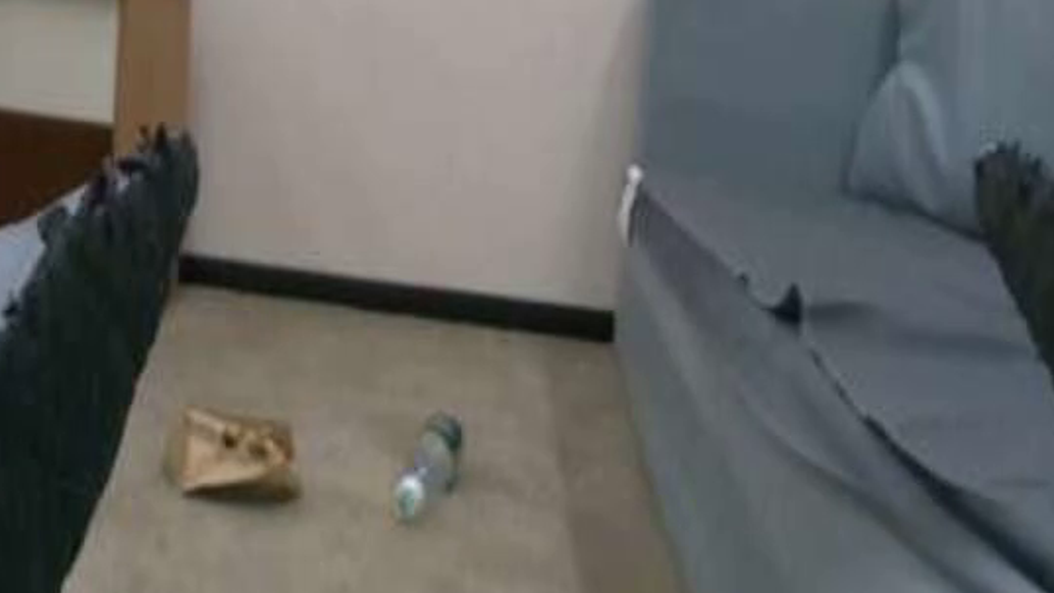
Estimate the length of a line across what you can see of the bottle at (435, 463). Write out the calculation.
Actual size: about 14.4 cm
Edges: (405, 521), (458, 420)
Size in pixels = sqrt((458 - 405)^2 + (521 - 420)^2) = 114 px
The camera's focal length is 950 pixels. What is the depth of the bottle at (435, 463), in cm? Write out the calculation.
Distance = focal length * actual size / size in pixels = 950 * 14.4 / 114 = 120.0 cm
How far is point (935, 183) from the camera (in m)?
1.402
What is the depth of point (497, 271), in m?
1.841
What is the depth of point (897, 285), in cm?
91.6
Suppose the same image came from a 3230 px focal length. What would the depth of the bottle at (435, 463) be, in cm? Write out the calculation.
Distance = focal length * actual size / size in pixels = 3230 * 14.4 / 114 = 408.0 cm
